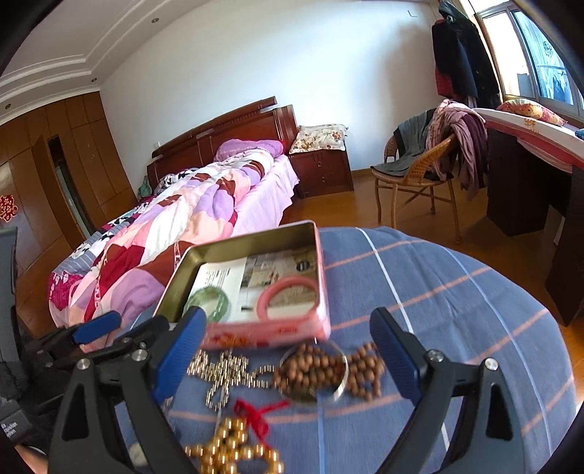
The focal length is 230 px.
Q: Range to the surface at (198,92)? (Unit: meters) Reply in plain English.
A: The surface at (198,92) sits 2.02 m from the camera.
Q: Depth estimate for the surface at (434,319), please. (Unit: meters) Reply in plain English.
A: Along the camera's viewing axis, the surface at (434,319) is 0.17 m out.
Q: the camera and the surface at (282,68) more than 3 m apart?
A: No.
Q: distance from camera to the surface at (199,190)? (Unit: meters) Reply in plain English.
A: The surface at (199,190) sits 0.95 m from the camera.
